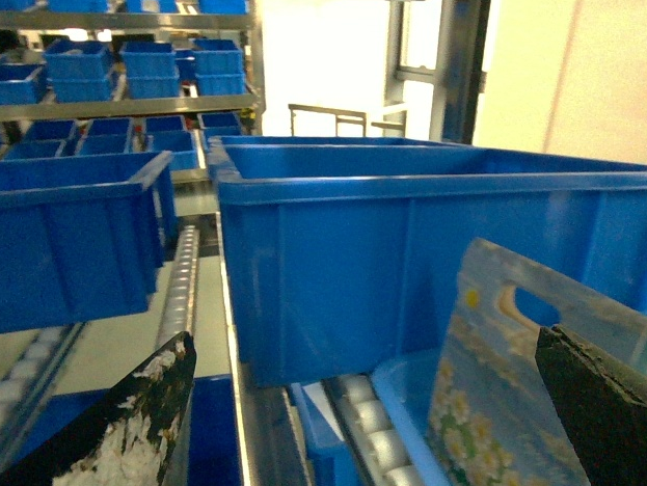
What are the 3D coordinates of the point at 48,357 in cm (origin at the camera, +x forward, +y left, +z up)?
(47.7, 31.1, -13.0)

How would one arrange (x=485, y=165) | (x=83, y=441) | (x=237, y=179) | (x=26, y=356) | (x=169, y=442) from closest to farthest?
(x=83, y=441) < (x=169, y=442) < (x=237, y=179) < (x=26, y=356) < (x=485, y=165)

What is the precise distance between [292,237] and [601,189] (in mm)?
285

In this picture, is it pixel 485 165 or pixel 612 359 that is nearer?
pixel 612 359

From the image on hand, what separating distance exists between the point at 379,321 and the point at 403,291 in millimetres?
33

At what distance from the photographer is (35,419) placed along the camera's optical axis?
427mm

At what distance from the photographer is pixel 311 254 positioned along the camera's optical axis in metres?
0.313

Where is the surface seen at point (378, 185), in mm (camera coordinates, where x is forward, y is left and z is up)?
(303, -40, 42)

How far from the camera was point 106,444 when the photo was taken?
0.219 feet

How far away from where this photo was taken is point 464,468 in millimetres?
254

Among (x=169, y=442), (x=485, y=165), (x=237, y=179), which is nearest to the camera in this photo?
(x=169, y=442)

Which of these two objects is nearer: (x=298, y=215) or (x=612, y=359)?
(x=612, y=359)

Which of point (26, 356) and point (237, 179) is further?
point (26, 356)

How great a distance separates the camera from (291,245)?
1.004 feet

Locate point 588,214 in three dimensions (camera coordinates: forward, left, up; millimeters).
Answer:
(381, -247, 27)

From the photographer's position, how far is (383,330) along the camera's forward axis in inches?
13.98

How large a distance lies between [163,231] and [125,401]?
29.87 inches

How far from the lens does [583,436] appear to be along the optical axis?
0.084 meters

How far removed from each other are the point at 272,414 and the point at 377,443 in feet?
0.275

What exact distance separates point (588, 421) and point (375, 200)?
0.787ft

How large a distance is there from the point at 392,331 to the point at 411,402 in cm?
6.2

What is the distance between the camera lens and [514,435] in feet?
0.708

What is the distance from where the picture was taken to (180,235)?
89.2cm
